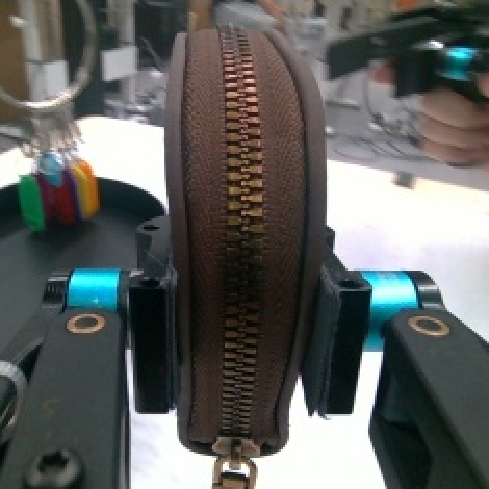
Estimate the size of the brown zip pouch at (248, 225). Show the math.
True span ≈ 8.7 cm
Edge pixels: (239, 29), (260, 455)
Apparent span = √((260 - 239)² + (455 - 29)²) = 427 px
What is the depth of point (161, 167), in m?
0.492
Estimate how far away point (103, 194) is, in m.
0.394
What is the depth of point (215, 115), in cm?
8.0
